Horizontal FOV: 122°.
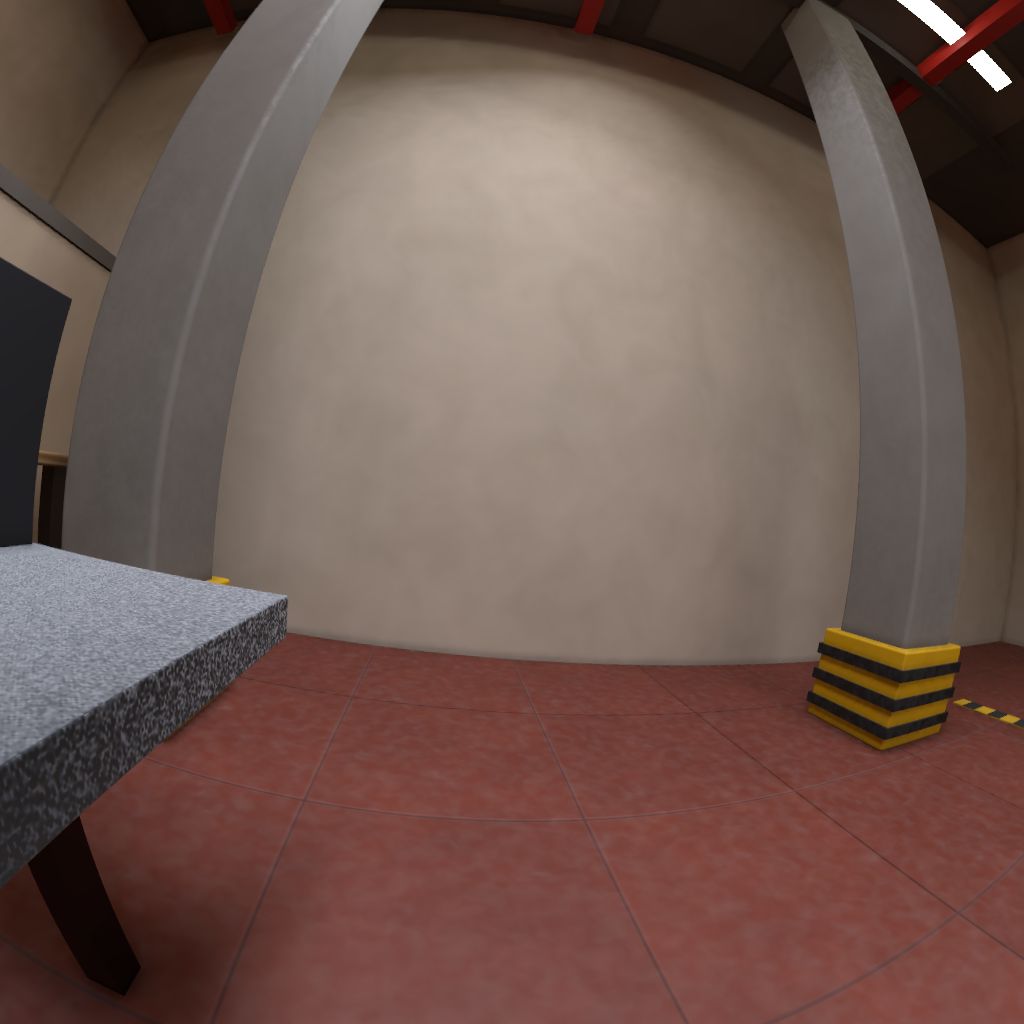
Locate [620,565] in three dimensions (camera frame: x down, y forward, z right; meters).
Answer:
(0.243, 2.141, 0.493)

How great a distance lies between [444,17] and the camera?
1.976 m

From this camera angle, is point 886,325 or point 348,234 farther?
point 348,234

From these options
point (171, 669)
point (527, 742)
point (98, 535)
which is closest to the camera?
point (171, 669)

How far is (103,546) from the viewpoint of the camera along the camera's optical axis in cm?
86.1

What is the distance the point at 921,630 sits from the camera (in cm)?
118.3

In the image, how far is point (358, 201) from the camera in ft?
6.409

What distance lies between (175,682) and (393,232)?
2283 millimetres

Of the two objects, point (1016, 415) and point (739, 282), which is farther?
point (1016, 415)

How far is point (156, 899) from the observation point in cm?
41.0

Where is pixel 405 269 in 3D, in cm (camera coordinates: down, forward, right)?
(-112.1, 199.4, -49.2)

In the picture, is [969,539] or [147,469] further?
[969,539]

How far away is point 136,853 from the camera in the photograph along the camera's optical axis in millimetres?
483

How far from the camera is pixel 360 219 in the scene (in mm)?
1958

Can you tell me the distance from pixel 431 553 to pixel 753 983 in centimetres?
184.9

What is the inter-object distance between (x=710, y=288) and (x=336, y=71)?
2.039 m

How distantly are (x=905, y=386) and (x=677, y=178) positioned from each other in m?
1.785

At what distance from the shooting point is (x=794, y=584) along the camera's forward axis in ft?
7.486

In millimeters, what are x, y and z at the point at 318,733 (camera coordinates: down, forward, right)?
(590, 1118, -516)

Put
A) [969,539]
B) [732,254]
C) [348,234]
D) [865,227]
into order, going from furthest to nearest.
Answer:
[969,539], [732,254], [348,234], [865,227]

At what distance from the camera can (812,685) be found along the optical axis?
187.7cm

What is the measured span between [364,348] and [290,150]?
0.968 meters

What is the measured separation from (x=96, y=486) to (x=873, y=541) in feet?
7.801
